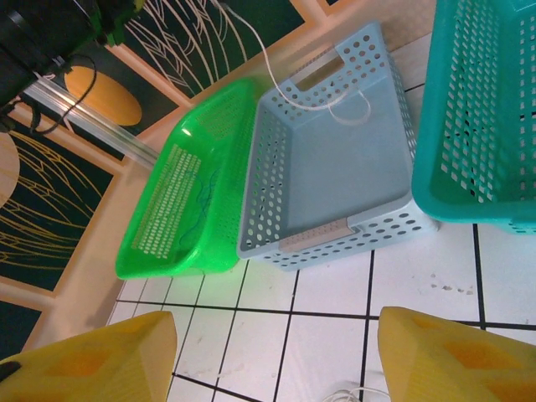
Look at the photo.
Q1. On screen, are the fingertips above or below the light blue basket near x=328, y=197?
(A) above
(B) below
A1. B

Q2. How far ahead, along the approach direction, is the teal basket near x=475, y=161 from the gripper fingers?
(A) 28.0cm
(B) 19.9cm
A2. B

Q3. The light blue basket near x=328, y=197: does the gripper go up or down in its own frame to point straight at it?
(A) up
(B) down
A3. B

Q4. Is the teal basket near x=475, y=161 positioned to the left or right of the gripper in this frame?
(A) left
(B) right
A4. B

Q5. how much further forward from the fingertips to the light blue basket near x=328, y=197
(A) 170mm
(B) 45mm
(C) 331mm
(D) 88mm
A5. C

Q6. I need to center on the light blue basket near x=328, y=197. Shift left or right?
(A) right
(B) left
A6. A

